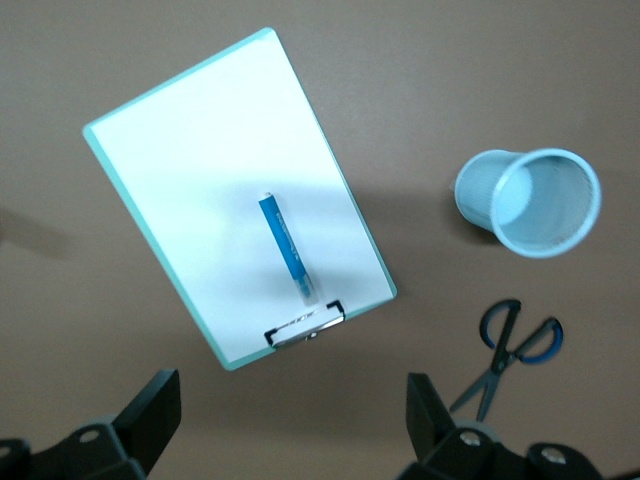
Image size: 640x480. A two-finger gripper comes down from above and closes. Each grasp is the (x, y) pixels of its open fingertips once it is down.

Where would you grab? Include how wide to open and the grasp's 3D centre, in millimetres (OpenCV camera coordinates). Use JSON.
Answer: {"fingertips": [[270, 249], [302, 237]], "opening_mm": 37, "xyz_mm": [-39, 2, 420]}

